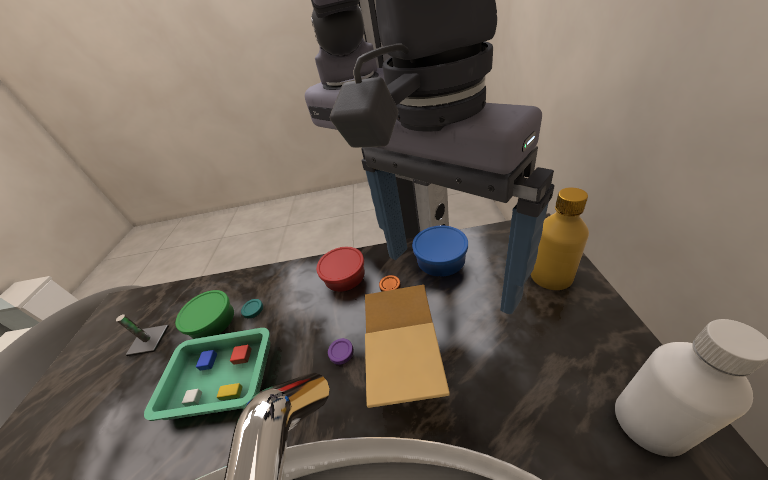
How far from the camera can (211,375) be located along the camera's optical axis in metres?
0.49

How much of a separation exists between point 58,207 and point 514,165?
2972 mm

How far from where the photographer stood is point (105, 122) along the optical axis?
2.06 m

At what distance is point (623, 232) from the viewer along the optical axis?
2.913 ft

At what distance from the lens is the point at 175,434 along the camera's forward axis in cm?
43.4

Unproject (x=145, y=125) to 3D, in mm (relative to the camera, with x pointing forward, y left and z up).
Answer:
(2096, 1652, 793)

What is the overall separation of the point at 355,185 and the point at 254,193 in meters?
0.84

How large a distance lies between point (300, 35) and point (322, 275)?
185.5 centimetres

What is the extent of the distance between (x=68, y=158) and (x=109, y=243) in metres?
0.66

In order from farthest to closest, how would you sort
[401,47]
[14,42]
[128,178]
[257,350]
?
[128,178], [14,42], [257,350], [401,47]

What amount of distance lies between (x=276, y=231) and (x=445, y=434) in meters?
2.02

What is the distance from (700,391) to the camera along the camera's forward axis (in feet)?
0.84

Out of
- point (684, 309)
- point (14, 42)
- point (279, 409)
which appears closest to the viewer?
point (279, 409)

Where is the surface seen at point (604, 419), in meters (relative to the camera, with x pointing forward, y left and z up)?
(0.359, -0.262, -0.213)

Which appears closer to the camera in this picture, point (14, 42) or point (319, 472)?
point (319, 472)

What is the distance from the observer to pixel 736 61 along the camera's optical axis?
0.54 m

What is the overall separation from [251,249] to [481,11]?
2138mm

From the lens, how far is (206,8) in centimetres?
172.0

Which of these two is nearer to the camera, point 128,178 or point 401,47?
point 401,47

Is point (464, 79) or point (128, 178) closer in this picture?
point (464, 79)

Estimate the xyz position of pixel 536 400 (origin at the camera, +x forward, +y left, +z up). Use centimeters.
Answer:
(38.7, -19.5, -20.5)

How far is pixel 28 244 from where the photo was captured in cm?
185.9

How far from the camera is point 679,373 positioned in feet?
0.87
